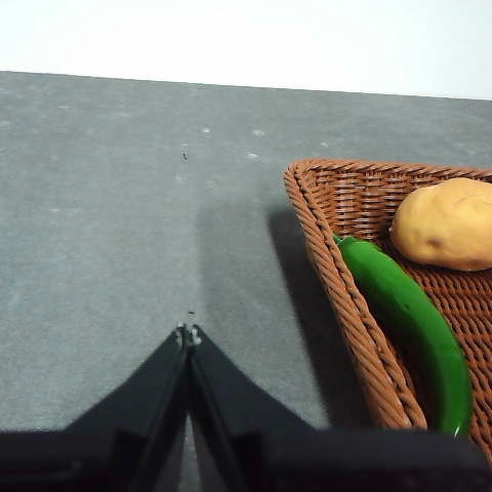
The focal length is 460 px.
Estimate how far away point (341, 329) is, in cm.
22.2
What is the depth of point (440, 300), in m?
0.31
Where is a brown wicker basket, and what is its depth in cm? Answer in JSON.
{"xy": [342, 197], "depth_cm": 36.9}
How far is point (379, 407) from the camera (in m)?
0.19
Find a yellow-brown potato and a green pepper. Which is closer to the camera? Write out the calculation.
Yellow-brown potato: at (450, 224), depth ≈ 30.6 cm
Green pepper: at (398, 301), depth ≈ 26.7 cm
Comparison: 26.7 < 30.6
Closer to the camera: green pepper
